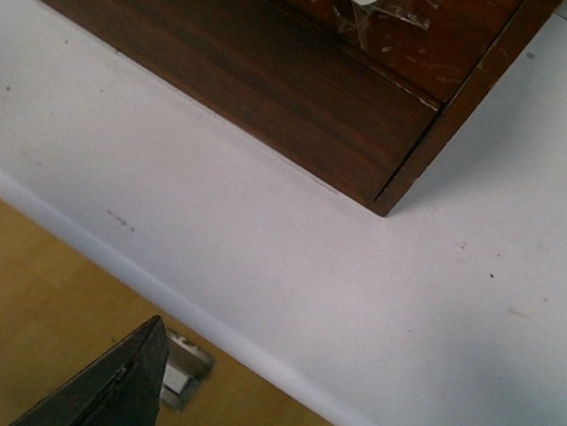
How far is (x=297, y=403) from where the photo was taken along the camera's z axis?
0.306 m

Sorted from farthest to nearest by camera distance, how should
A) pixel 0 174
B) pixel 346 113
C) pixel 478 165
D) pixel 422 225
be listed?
1. pixel 478 165
2. pixel 422 225
3. pixel 0 174
4. pixel 346 113

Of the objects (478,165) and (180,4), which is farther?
(478,165)

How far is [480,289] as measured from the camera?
354 millimetres

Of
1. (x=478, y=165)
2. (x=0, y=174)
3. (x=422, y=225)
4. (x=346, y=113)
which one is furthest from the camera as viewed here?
(x=478, y=165)

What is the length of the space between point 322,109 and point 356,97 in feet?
0.093

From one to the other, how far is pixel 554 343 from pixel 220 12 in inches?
12.17

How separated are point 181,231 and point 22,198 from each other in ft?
0.314

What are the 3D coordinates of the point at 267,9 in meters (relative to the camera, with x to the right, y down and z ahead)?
(-0.008, -0.107, 0.273)

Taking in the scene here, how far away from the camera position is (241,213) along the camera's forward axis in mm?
343

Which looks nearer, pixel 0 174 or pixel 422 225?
pixel 0 174

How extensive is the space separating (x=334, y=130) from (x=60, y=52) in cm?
20.6

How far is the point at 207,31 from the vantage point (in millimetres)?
311

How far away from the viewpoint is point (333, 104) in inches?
11.75

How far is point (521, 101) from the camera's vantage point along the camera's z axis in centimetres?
45.7

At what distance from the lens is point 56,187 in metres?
0.327

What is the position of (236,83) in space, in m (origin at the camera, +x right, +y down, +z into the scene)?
(-0.030, -0.083, 0.335)

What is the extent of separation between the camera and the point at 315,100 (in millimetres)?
304

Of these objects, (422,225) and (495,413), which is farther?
(422,225)

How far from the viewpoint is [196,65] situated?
343mm

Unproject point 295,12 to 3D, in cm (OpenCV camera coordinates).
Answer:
(0.7, -10.3, 26.5)

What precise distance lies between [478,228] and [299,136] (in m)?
0.155

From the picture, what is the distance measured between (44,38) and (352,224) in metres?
0.254
